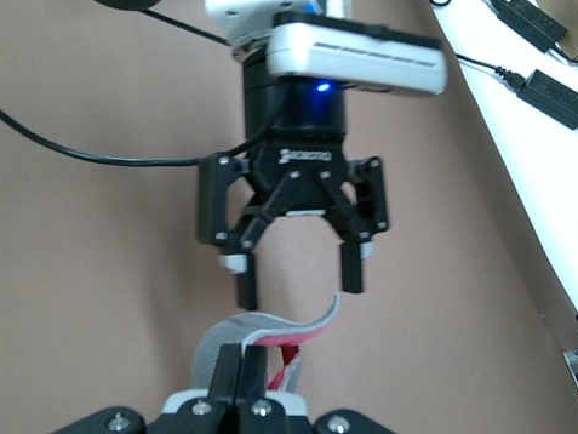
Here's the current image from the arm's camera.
Prompt: How much distance separates the camera from pixel 246,342? Tell me briefly.
Response: 16.4 cm or so.

Prompt: Give the depth of pixel 22,287 relative to the camera. Answer in a sentence.
Response: The camera is 55.8 cm from pixel 22,287.

Prompt: Pixel 564,156 is how far from pixel 144,123? Tell me briefly.
Response: Just about 64.1 cm.

Prompt: Camera distance of pixel 144,123? Tell me briefly.
Response: Somewhere near 65.8 cm.

Prompt: So how far is pixel 246,342 from pixel 461,124? Answer in a sentence.
Response: The distance is about 66.2 cm.

